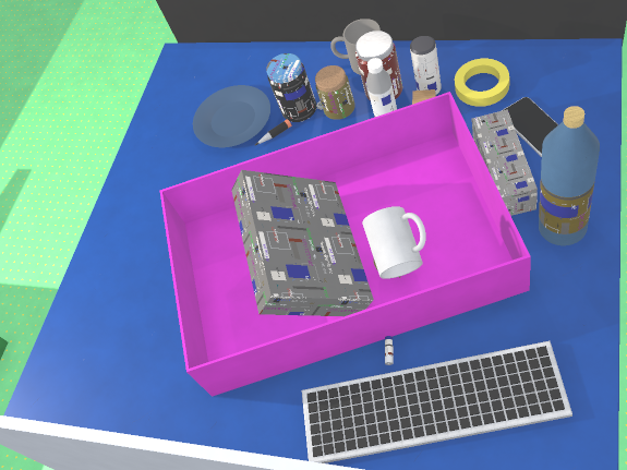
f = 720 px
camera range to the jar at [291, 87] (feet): 5.0
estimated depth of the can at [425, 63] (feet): 4.8
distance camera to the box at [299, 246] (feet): 4.2
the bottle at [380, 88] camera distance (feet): 4.8
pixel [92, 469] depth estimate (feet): 4.7
